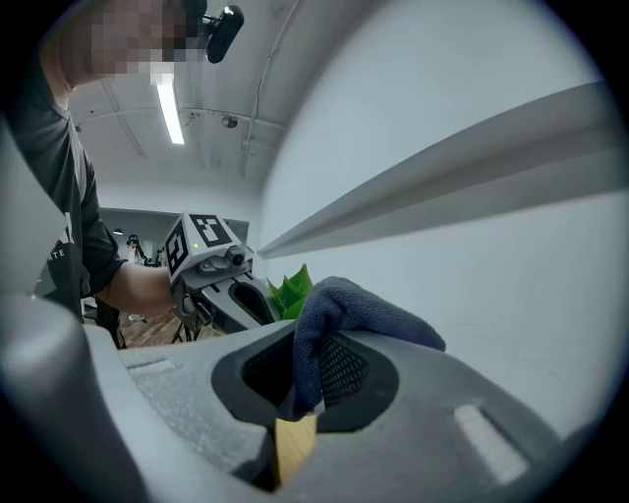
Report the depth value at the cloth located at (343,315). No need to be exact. 8 cm
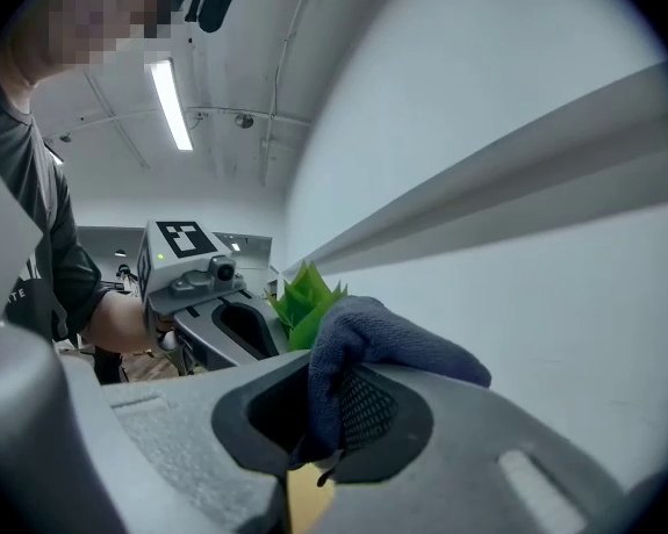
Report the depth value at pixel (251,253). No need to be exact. 530 cm
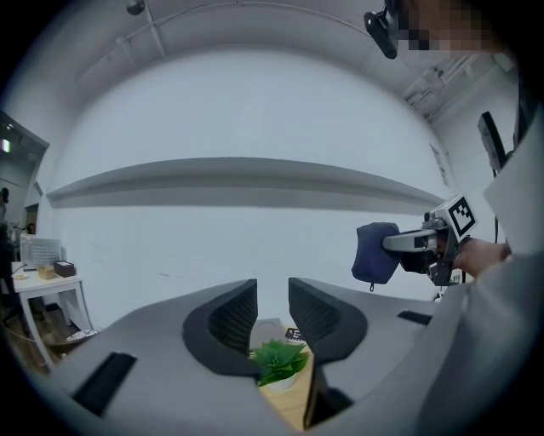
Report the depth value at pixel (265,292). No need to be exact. 55 cm
